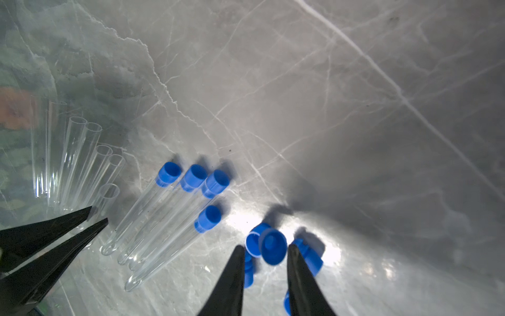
Relative to the gripper's current aim, how far over and up or down is the blue stopper seen at 169,173?
=> 8.0 centimeters left, then 0.6 centimeters up
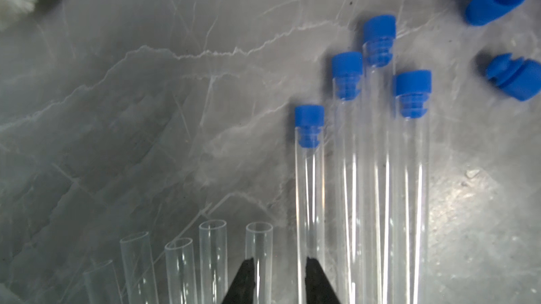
Relative to the gripper's current aim, how far over and up or down is the blue stopper seen at 519,76?
=> 10.4 centimeters right, then 6.7 centimeters up
